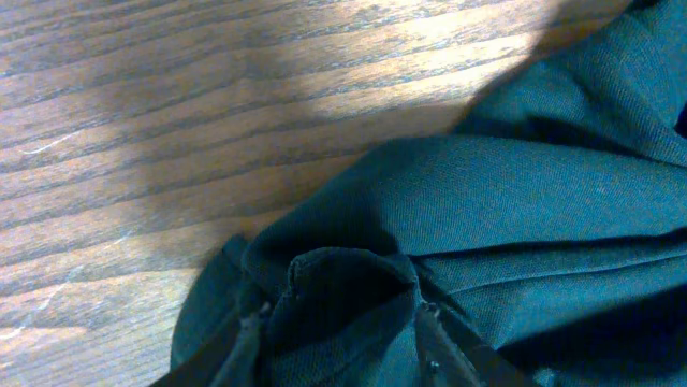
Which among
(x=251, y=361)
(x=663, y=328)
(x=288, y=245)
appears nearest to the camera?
(x=251, y=361)

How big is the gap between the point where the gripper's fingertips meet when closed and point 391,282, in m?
0.019

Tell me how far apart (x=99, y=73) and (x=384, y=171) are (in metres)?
0.108

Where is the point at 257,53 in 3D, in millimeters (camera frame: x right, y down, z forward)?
(-33, -53, 130)

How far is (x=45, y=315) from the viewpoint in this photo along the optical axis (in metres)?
0.130

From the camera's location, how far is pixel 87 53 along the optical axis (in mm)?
122

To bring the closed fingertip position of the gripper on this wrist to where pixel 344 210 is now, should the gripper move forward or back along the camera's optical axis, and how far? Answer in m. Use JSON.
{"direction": "forward", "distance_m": 0.022}

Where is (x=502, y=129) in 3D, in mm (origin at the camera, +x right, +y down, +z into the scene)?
(62, -26, 138)

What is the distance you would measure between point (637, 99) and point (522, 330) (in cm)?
9.8

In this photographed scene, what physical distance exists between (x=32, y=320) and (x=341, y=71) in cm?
15.0

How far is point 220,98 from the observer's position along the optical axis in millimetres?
130

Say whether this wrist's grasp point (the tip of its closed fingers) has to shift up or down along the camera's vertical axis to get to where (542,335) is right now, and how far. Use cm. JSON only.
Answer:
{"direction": "down", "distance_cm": 2.5}

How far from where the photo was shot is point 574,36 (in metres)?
0.145

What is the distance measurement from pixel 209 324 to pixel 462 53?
0.142m

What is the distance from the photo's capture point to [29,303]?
12.9 centimetres

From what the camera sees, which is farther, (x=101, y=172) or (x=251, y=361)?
(x=101, y=172)

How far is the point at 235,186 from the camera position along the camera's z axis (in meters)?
0.134

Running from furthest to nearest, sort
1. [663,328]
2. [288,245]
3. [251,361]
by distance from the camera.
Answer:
[663,328]
[288,245]
[251,361]

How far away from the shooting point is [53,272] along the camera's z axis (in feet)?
0.422

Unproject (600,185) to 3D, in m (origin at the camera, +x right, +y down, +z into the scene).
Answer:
(0.094, -0.003, 0.127)

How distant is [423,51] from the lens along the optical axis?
138 millimetres

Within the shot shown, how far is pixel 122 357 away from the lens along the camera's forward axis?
0.445ft

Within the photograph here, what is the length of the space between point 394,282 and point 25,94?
0.142m

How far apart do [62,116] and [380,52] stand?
11.9 cm

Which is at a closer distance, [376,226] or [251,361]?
[251,361]

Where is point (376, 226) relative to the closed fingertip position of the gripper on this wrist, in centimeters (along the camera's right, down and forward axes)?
(1.1, -2.3, 2.2)
